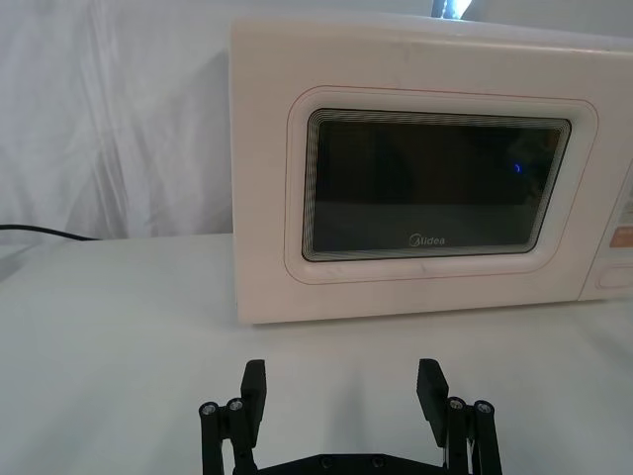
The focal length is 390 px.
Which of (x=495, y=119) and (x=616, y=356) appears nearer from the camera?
(x=495, y=119)

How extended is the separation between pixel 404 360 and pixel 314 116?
0.684ft

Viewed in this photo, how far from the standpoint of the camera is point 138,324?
356 millimetres

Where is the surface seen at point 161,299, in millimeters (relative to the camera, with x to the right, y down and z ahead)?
(-160, 63, 395)

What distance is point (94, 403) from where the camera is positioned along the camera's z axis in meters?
0.272

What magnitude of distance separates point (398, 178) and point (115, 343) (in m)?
0.274

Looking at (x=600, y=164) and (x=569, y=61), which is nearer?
(x=569, y=61)

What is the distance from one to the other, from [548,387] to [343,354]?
0.163 m

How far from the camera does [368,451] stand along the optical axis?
248 mm

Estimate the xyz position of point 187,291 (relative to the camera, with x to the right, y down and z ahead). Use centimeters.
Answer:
(-13.9, 5.7, 41.1)

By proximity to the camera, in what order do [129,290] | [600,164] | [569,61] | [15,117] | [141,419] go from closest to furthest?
[141,419] < [569,61] < [600,164] < [129,290] < [15,117]

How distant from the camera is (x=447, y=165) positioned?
323 millimetres

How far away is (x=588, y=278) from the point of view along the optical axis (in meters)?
0.404

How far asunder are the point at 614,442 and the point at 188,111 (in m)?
0.565

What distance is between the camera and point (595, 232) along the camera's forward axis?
1.240 ft

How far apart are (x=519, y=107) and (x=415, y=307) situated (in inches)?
7.60

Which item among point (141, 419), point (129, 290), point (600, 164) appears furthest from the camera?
point (129, 290)

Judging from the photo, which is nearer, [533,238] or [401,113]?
[401,113]

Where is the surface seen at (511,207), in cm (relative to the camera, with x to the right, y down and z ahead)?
(17.4, -2.7, 35.5)

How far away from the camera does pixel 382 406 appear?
0.922 ft

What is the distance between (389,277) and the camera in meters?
0.351

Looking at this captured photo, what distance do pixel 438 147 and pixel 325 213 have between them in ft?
0.342

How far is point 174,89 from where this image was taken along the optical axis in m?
0.525
